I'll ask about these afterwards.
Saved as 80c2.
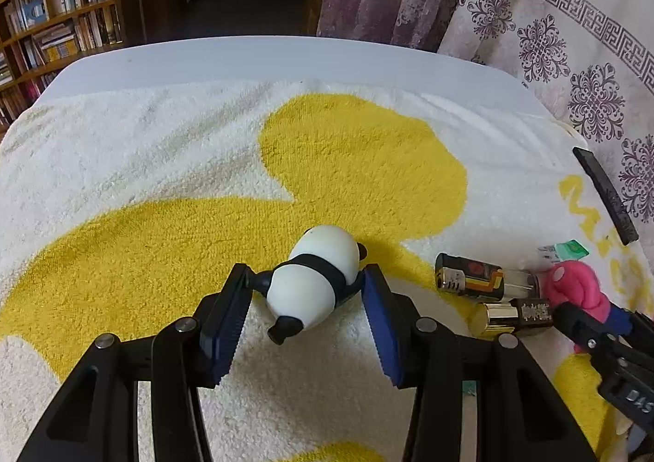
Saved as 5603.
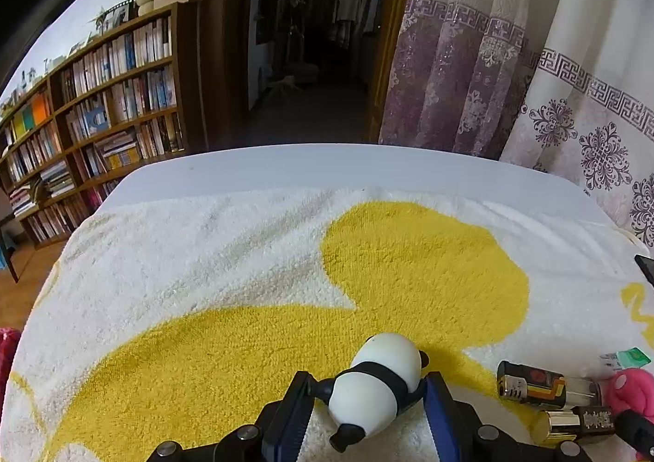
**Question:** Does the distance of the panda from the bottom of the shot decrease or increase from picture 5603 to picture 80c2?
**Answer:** Increase.

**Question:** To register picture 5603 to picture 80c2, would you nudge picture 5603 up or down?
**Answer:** Up.

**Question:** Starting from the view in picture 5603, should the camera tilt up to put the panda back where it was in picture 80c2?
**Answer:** No.

